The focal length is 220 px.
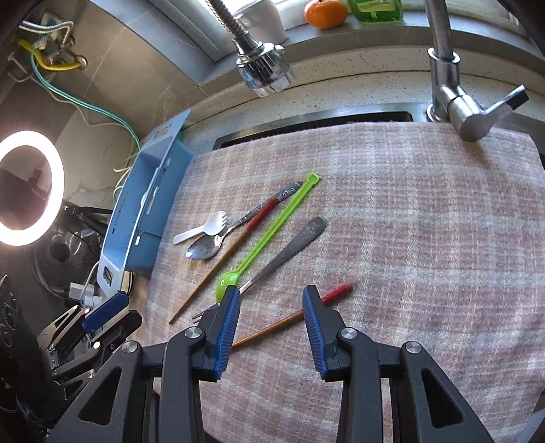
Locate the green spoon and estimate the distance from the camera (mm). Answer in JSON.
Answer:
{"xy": [269, 233], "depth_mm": 226}

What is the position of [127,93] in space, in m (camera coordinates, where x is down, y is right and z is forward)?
(-0.348, -0.381, 0.410)

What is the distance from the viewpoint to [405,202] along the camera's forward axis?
0.16 meters

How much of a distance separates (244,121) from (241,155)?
0.454 ft

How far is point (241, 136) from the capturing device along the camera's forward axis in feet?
1.23

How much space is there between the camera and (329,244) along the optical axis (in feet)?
0.62

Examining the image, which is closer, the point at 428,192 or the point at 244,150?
the point at 428,192

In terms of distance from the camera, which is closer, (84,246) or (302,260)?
(302,260)

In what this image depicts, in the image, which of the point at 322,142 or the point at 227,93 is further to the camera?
the point at 227,93

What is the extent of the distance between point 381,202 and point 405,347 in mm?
140

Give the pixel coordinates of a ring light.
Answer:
(22,187)

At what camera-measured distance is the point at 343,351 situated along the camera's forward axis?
6.8cm

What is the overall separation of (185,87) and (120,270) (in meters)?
0.41

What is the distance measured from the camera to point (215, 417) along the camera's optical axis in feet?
0.56

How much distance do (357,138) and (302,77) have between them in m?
0.22

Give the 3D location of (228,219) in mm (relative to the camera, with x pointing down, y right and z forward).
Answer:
(-2, -54, 266)

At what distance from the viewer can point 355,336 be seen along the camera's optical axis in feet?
0.23

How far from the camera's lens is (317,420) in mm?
127

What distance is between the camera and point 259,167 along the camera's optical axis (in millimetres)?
273
